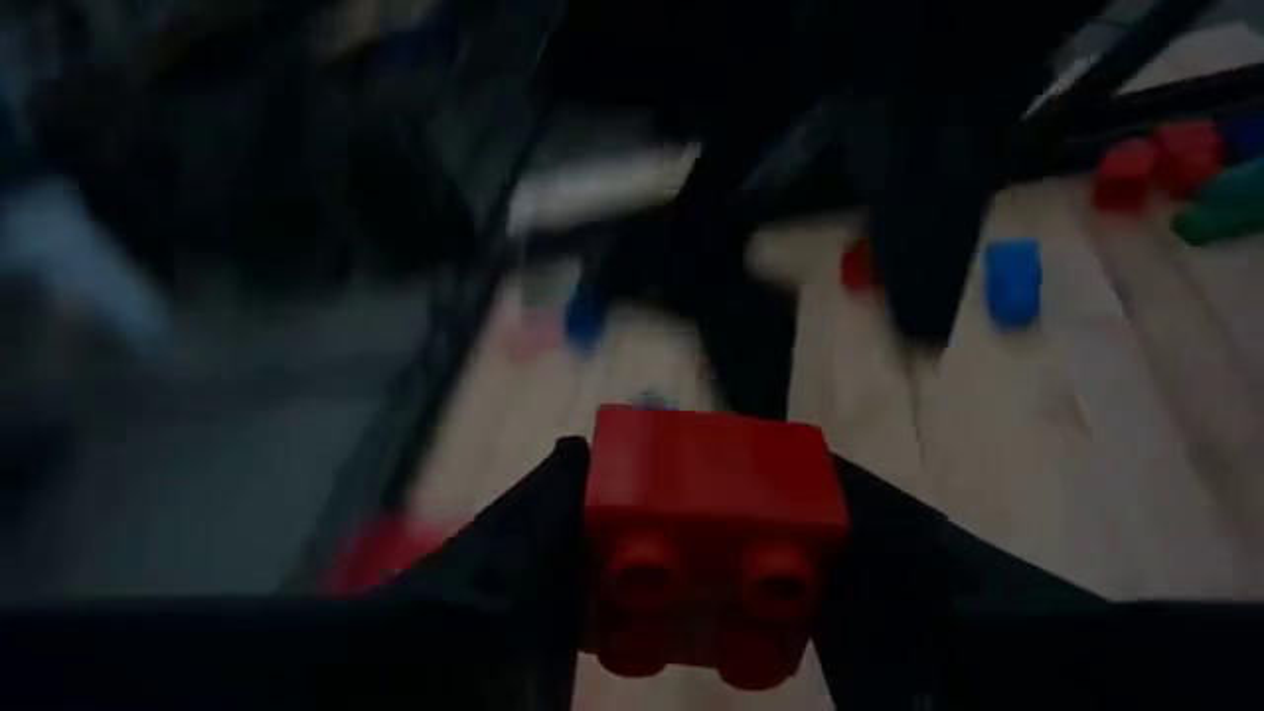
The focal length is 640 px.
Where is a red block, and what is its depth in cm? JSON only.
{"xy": [713, 534], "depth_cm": 7.9}
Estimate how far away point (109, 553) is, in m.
2.020
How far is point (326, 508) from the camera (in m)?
1.827
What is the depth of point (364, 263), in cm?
264.2
